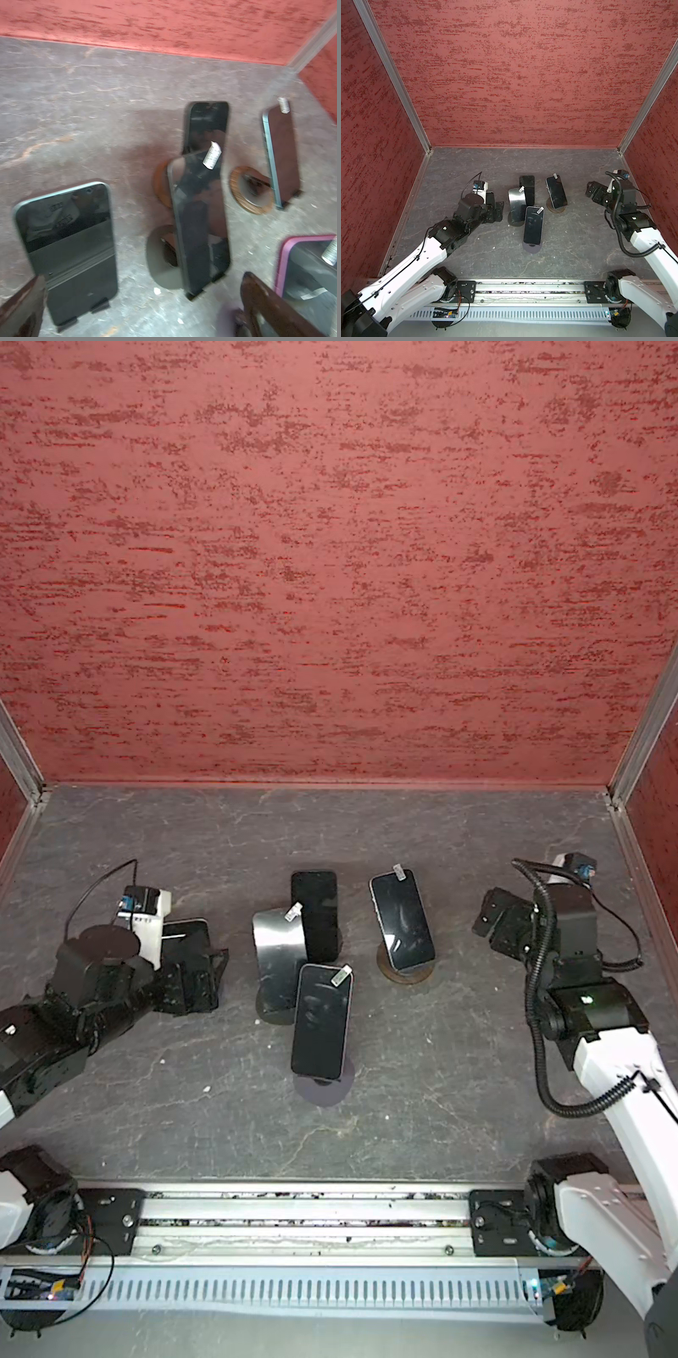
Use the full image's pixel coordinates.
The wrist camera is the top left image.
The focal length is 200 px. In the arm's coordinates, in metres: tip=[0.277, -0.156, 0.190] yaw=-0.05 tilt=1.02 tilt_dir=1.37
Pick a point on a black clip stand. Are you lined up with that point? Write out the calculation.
Black clip stand: at (99, 304)
Going straight down, the gripper lands at: (110, 293)
Error right in the image ≈ -0.011 m
Error up in the image ≈ -0.009 m
Image right, in the arm's axes = (cos(yaw), sin(yaw)) = (cos(-0.05), sin(-0.05)) = (0.999, -0.050)
Image up, in the arm's axes = (-sin(yaw), cos(yaw)) = (0.050, 0.999)
Move = error right × image right + error up × image up = -0.011 × (0.999, -0.050) + (-0.009) × (0.050, 0.999) = (-0.011, -0.008) m
Goal = tip + move = (0.277, -0.156) + (-0.011, -0.008) = (0.266, -0.164) m
Distance to move = √((-0.011)² + (-0.008)²) = 0.014 m
Lined up (within 0.02 m)? 0.014 < 0.02, so yes
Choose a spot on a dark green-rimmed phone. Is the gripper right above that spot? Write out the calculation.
Dark green-rimmed phone: at (66, 250)
Going straight down, the gripper lands at: (110, 293)
Error right in the image ≈ -0.046 m
Error up in the image ≈ 0.029 m
Image right, in the arm's axes = (cos(yaw), sin(yaw)) = (cos(-0.05), sin(-0.05)) = (0.999, -0.050)
Image up, in the arm's axes = (-sin(yaw), cos(yaw)) = (0.050, 0.999)
Move = error right × image right + error up × image up = -0.046 × (0.999, -0.050) + 0.029 × (0.050, 0.999) = (-0.045, 0.031) m
Goal = tip + move = (0.277, -0.156) + (-0.045, 0.031) = (0.232, -0.125) m
Distance to move = √((-0.045)² + 0.031²) = 0.055 m
Lined up (within 0.02 m)? 0.055 ≥ 0.02, so no
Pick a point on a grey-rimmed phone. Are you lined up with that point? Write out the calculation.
Grey-rimmed phone: at (198, 222)
Going straight down, the gripper lands at: (110, 293)
Error right in the image ≈ 0.085 m
Error up in the image ≈ 0.061 m
Image right, in the arm's axes = (cos(yaw), sin(yaw)) = (cos(-0.05), sin(-0.05)) = (0.999, -0.050)
Image up, in the arm's axes = (-sin(yaw), cos(yaw)) = (0.050, 0.999)
Move = error right × image right + error up × image up = 0.085 × (0.999, -0.050) + 0.061 × (0.050, 0.999) = (0.088, 0.057) m
Goal = tip + move = (0.277, -0.156) + (0.088, 0.057) = (0.365, -0.099) m
Distance to move = √(0.088² + 0.057²) = 0.105 m
Lined up (within 0.02 m)? 0.105 ≥ 0.02, so no
